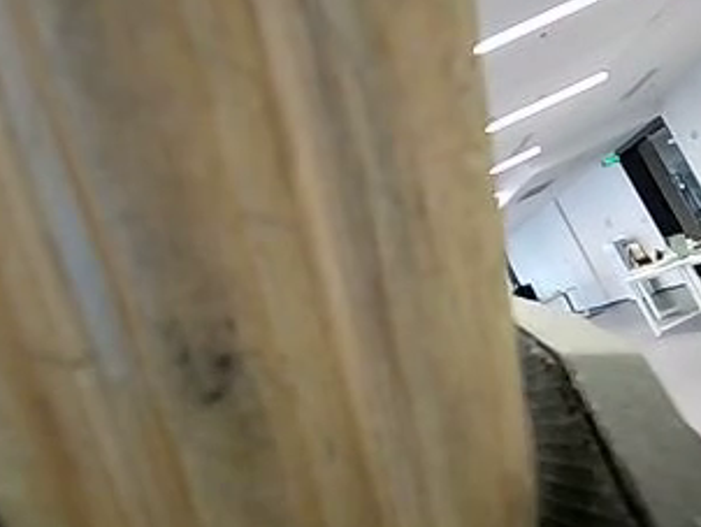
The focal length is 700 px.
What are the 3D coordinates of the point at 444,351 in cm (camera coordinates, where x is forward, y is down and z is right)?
(5.9, 0.7, 0.8)

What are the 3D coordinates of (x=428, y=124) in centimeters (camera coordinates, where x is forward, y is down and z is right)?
(5.7, -1.1, 0.6)

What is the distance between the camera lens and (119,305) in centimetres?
5.4

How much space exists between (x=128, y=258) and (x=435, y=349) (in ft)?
0.084

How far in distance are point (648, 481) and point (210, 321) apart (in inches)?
1.47

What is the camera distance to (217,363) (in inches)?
2.17

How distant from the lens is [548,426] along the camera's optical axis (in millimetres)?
69

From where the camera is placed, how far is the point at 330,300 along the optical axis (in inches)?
2.20

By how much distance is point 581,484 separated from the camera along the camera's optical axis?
6.3 cm

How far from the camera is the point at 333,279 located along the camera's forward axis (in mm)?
56

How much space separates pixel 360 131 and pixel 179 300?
0.063ft

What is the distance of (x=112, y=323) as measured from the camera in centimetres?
5.4

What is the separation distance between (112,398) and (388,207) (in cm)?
2.7

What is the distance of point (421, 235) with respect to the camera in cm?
5.7

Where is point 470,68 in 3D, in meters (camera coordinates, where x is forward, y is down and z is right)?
(0.059, -0.016, 0.010)

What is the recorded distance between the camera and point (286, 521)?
0.192 ft
